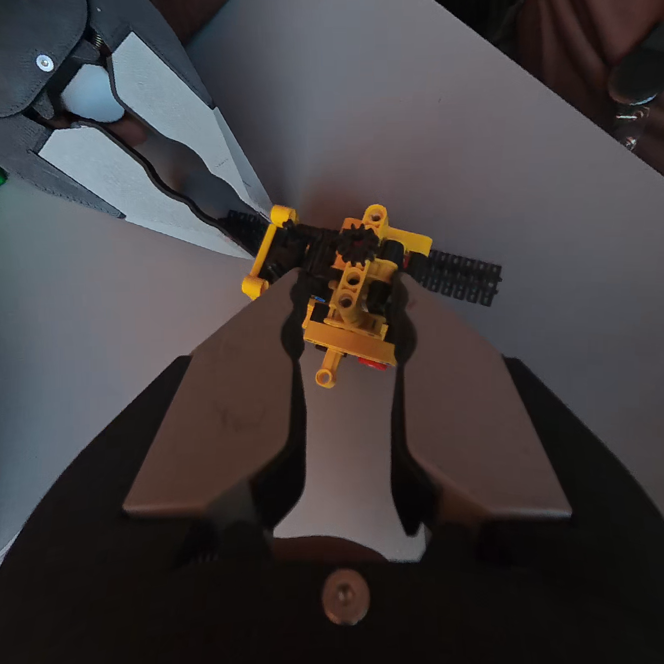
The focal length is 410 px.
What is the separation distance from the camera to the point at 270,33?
10.11 inches

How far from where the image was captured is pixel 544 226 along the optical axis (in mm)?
194

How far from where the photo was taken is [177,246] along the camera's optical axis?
0.242 meters

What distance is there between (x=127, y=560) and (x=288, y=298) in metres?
0.071

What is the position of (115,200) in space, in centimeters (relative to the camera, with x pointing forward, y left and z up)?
(19.0, 9.9, 6.2)

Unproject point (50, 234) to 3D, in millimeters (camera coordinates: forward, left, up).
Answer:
(266, 178, 64)

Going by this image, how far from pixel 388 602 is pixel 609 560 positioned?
33 mm

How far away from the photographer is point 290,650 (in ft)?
0.156

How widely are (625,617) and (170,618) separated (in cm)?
5.6

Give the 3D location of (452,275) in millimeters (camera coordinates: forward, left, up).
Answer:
(177, -55, 26)

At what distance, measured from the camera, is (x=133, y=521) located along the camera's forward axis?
0.213ft

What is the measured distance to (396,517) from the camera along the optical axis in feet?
0.612

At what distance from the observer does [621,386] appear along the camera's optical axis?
174 mm

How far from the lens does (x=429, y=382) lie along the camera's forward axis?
0.086 metres

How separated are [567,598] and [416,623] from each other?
21 mm

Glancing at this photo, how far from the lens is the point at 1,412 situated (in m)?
0.248

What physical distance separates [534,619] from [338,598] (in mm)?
24
